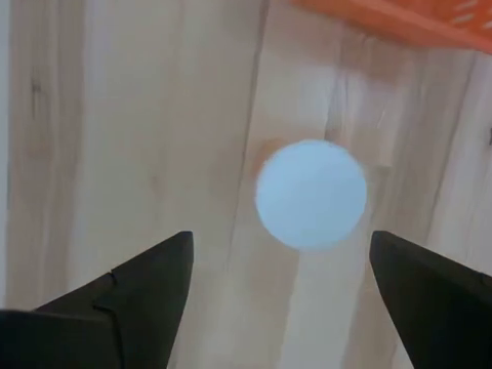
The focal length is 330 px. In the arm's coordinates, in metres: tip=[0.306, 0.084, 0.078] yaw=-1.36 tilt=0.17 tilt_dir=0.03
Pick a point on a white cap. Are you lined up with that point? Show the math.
White cap: pixel (312, 193)
Going straight down, the gripper lands at: (275, 221)
Gap right in the image ≈ 0.014 m
Gap up in the image ≈ 0.011 m
Image right, in the arm's axes = (cos(yaw), sin(yaw)) = (cos(-1.36), sin(-1.36)) = (0.209, -0.978)
Image up, in the arm's axes = (-sin(yaw), cos(yaw)) = (0.978, 0.209)
Move = gap right * image right + gap up * image up = 0.014 * (0.209, -0.978) + 0.011 * (0.978, 0.209) = (0.014, -0.011) m
Target = tip + move = (0.306, 0.084) + (0.014, -0.011) = (0.320, 0.073) m
Length of the move = sqrt(0.014^2 + (-0.011)^2) = 0.018 m
Lined up (within 0.02 m)? 0.018 < 0.02, so yes
